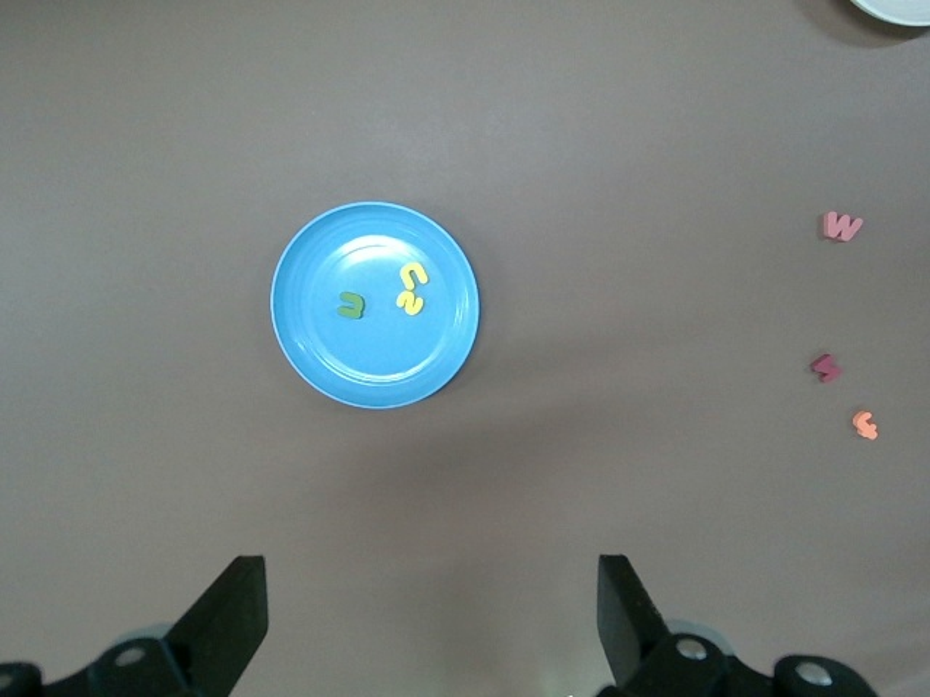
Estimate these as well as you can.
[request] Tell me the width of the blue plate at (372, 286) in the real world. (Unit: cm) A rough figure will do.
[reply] 20 centimetres
